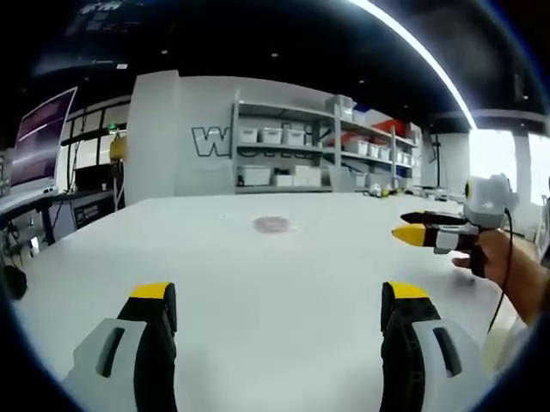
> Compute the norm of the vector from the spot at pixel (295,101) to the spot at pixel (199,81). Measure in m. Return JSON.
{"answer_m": 1.75}
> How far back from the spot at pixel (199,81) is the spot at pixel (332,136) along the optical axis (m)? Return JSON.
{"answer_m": 1.05}
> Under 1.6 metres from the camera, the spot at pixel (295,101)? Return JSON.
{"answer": false}
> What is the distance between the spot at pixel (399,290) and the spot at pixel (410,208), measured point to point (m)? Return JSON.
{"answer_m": 0.86}
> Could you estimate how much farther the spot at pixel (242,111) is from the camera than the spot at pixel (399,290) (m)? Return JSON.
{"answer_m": 2.29}
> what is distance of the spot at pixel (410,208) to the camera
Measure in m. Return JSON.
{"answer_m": 0.72}
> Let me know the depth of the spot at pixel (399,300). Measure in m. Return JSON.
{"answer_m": 0.07}
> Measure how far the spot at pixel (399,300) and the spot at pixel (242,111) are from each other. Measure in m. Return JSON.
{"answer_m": 2.77}
